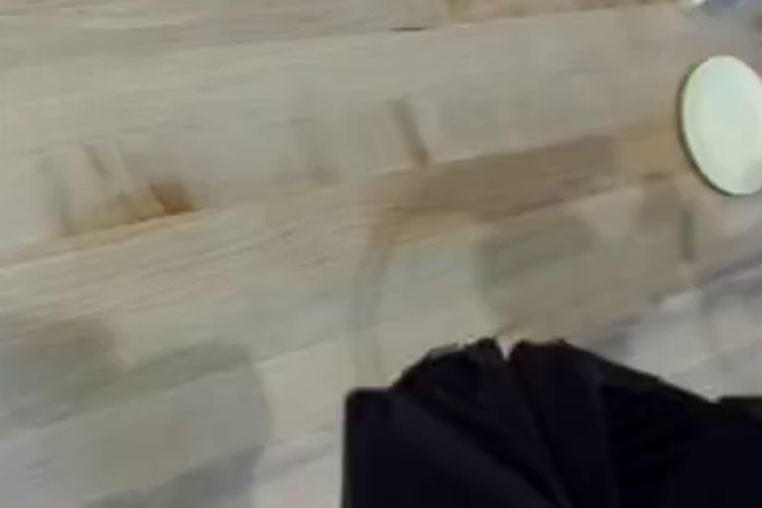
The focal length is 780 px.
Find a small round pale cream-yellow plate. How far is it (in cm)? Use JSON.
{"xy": [728, 112], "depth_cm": 63.3}
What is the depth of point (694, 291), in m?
0.607
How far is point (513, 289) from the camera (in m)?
0.529
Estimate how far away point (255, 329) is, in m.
0.445
